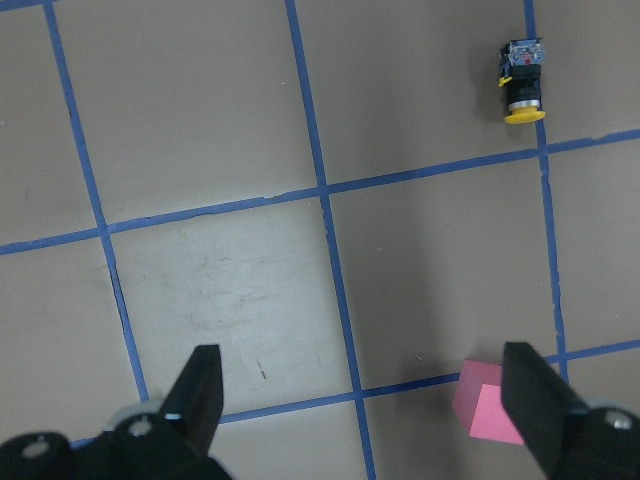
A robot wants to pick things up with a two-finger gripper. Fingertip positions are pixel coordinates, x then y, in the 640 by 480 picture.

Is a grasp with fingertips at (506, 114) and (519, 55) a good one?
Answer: No

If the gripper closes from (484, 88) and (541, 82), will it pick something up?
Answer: Yes

